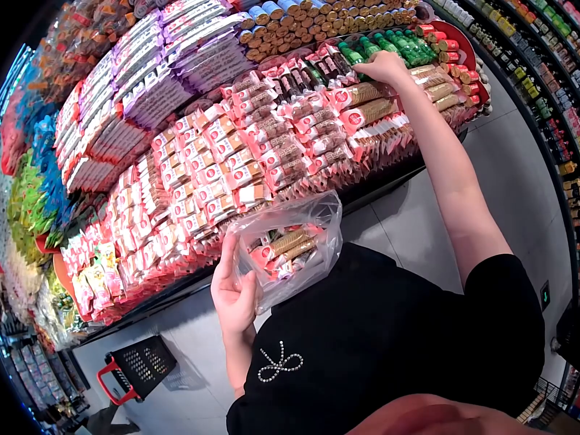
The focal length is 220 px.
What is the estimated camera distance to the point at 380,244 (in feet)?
4.341

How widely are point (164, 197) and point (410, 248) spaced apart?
1.379 m

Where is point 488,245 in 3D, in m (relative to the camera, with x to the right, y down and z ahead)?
(0.223, 0.030, 0.176)

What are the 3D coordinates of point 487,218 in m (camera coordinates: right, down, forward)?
(0.250, -0.001, 0.201)

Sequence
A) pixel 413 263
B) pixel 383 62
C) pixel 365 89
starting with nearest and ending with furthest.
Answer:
pixel 383 62, pixel 365 89, pixel 413 263

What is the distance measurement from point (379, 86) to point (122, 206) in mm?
586

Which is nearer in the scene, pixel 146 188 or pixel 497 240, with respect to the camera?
pixel 497 240

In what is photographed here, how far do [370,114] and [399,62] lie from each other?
118 millimetres

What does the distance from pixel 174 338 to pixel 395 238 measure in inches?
74.82

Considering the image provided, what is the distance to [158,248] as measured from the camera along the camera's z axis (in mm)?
396

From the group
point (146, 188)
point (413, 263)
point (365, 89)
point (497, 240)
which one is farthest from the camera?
point (413, 263)

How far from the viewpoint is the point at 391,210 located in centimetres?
133.7

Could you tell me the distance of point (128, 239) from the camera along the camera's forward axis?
0.390 metres

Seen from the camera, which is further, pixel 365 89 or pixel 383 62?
pixel 365 89

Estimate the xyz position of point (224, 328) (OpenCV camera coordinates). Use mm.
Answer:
(-95, 152, 272)

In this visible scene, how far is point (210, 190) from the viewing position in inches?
14.34

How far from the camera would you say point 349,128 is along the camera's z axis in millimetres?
377

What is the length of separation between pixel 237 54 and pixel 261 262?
412 millimetres

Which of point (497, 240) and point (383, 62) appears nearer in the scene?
point (497, 240)

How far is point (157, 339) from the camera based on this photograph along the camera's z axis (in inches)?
57.66

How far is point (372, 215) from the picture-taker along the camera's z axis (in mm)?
1345

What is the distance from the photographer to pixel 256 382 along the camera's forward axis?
0.680 feet

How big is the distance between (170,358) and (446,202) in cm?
219.6
